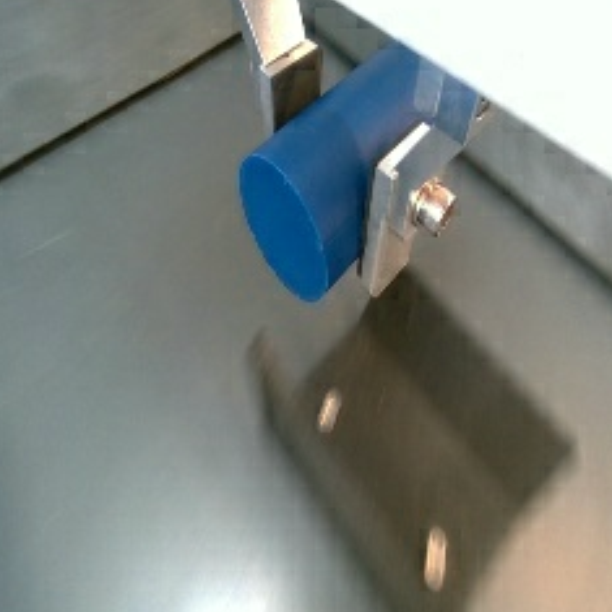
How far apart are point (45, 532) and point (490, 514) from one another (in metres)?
0.23

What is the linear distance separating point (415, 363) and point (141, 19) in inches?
12.22

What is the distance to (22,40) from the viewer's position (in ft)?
1.00

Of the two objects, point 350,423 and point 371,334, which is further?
point 371,334

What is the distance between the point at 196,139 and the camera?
33.6cm

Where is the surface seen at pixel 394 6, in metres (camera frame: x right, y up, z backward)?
(0.017, 0.044, -0.079)

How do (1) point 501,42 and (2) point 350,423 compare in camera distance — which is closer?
(1) point 501,42

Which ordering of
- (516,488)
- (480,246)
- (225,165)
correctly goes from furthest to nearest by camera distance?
1. (225,165)
2. (480,246)
3. (516,488)

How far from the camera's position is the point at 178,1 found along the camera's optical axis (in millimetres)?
357

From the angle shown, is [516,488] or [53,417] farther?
[53,417]

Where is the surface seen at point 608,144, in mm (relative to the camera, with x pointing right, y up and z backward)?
(45, 18, -60)

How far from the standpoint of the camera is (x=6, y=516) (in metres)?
0.21

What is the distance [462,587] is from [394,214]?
6.05 inches

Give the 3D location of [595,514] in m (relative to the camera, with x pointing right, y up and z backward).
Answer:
(0.155, -0.084, -0.216)

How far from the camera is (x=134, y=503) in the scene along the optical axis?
216 mm

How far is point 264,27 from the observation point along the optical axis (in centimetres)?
12.5

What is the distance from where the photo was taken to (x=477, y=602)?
0.647 ft

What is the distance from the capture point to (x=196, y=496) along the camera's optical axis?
8.59 inches

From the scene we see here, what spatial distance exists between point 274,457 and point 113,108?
10.63 inches

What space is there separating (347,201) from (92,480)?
0.19 m

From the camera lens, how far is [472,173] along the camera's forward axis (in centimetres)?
32.4

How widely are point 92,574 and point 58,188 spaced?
0.711 ft

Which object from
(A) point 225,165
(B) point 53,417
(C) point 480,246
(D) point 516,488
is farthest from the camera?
(A) point 225,165
